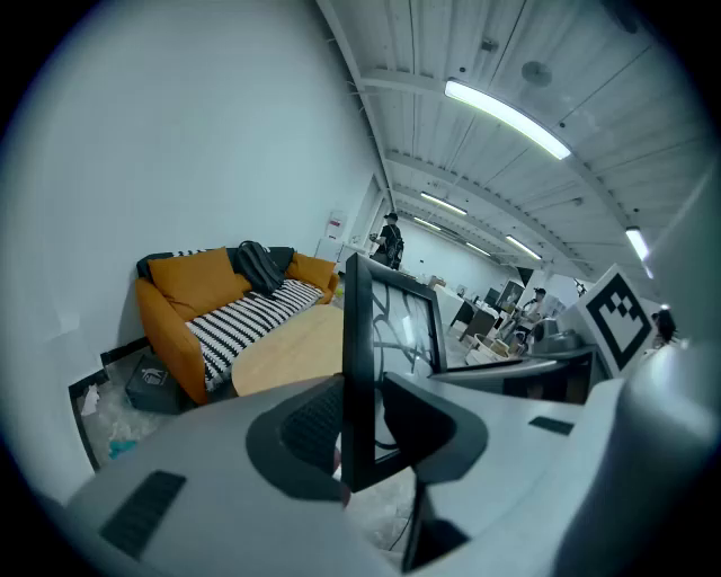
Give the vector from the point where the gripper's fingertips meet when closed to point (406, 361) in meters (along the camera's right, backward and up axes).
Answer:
(0.025, -0.008, 0.000)

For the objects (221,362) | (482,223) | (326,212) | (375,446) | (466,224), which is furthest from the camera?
(466,224)

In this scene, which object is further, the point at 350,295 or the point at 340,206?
the point at 340,206

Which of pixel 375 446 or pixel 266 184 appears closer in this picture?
pixel 375 446

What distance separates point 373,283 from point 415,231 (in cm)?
582.1

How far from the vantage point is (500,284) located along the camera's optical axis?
5061 mm

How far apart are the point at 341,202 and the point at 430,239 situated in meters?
3.682

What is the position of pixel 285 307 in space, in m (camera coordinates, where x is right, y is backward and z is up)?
(-0.570, -1.214, -0.132)

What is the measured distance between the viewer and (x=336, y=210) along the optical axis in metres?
2.524

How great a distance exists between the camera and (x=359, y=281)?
0.111 m

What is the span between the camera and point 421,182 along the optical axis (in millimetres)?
3677

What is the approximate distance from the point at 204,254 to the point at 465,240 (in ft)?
20.098

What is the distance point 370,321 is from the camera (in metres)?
0.108

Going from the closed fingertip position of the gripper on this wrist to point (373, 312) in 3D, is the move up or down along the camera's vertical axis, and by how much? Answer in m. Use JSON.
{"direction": "up", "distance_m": 0.038}

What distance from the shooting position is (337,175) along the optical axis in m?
2.148

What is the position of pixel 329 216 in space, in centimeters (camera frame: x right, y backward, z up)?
(-48.9, -247.5, 112.2)

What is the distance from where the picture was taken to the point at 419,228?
527.1 centimetres

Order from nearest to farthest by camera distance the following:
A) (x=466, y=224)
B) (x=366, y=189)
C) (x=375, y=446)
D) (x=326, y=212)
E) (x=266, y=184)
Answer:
(x=375, y=446) → (x=266, y=184) → (x=326, y=212) → (x=366, y=189) → (x=466, y=224)

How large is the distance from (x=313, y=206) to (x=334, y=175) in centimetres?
58.1

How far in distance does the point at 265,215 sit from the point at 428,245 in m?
5.052

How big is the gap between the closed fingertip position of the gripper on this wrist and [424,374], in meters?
0.047

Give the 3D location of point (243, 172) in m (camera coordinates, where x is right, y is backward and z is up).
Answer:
(-0.857, -0.949, 0.854)

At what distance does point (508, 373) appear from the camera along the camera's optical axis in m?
0.085

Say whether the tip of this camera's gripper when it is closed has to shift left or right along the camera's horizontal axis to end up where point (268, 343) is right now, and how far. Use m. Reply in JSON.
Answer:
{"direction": "left", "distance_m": 0.450}

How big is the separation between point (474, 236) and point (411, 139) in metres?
3.928

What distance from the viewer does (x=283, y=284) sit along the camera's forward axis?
141.9 centimetres

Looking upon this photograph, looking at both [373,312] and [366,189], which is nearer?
[373,312]
